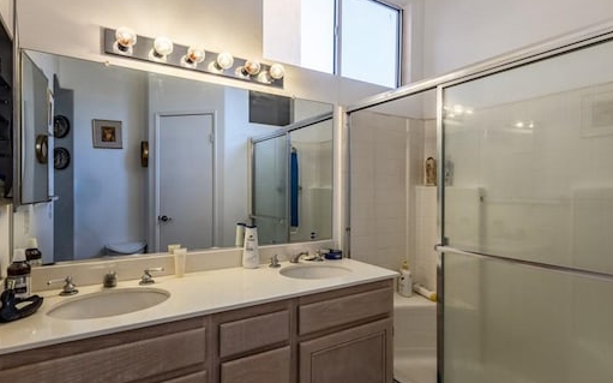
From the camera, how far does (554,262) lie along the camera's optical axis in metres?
1.65

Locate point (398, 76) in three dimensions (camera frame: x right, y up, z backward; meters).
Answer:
(0.81, 1.01, -2.98)

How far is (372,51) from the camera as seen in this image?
284 cm

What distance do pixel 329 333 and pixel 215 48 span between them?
5.64ft

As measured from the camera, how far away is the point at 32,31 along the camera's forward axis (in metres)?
1.45

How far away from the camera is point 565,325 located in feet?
5.32

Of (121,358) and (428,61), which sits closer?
(121,358)

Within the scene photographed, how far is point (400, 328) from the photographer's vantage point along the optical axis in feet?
8.04

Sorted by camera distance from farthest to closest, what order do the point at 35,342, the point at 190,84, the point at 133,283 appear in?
the point at 190,84 → the point at 133,283 → the point at 35,342

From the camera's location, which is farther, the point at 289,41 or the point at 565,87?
the point at 289,41

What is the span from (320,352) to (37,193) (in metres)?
1.47

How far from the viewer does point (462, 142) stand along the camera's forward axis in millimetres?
2015

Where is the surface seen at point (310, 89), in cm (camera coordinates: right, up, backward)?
(2, 72, -236)

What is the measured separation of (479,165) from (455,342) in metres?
1.05

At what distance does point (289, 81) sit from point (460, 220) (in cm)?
140

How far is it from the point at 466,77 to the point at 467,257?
994 millimetres

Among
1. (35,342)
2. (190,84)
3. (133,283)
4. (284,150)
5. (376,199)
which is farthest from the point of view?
(376,199)

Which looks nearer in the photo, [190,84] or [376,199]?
[190,84]

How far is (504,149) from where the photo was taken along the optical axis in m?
1.89

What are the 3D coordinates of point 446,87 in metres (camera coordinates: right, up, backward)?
(0.78, 0.58, -1.89)

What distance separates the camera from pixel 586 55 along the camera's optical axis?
1584 mm

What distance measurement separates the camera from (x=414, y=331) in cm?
248

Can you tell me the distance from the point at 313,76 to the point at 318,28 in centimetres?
44
